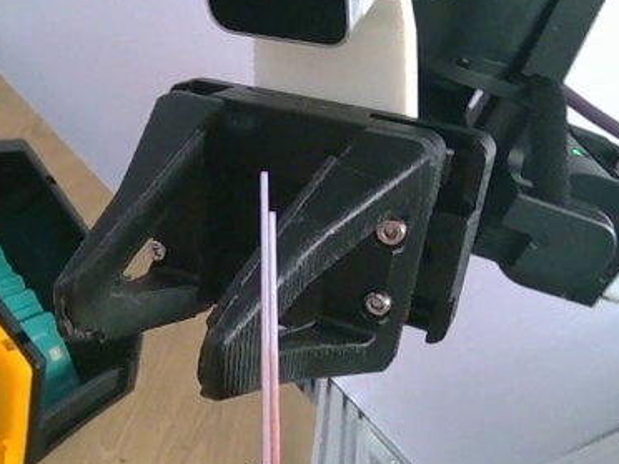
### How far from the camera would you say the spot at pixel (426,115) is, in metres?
about 0.259 metres

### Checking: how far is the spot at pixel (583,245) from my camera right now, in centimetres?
about 25.8 centimetres

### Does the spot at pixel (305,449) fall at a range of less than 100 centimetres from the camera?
yes

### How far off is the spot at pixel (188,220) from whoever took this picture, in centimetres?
about 18.9 centimetres

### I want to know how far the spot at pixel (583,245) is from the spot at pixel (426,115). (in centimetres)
about 7.8 centimetres

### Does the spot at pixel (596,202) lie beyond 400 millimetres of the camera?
no

